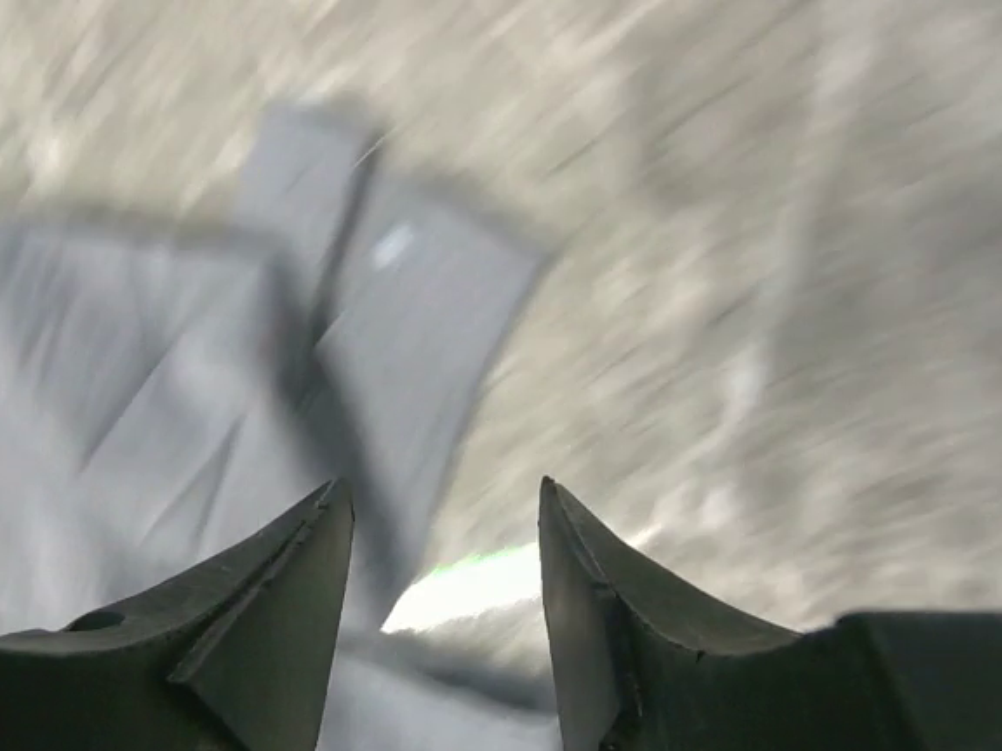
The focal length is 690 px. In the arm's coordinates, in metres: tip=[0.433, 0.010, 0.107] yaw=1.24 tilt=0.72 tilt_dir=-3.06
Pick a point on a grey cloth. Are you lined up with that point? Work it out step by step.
Grey cloth: at (117, 398)
Spot straight below the gripper: (547, 409)
Offset right in the image ~ -0.189 m
Offset up in the image ~ -0.007 m
Image right, in the arm's axes = (cos(yaw), sin(yaw)) = (cos(1.24), sin(1.24)) = (0.325, 0.946)
Image up, in the arm's axes = (-sin(yaw), cos(yaw)) = (-0.946, 0.325)
Move = offset right * image right + offset up * image up = -0.189 * (0.325, 0.946) + (-0.007) * (-0.946, 0.325) = (-0.055, -0.181) m
New position = tip + move = (0.433, 0.010) + (-0.055, -0.181) = (0.378, -0.171) m
Length of the move = sqrt((-0.055)**2 + (-0.181)**2) = 0.189 m
Lined up (within 0.02 m)? 0.189 >= 0.02, so no
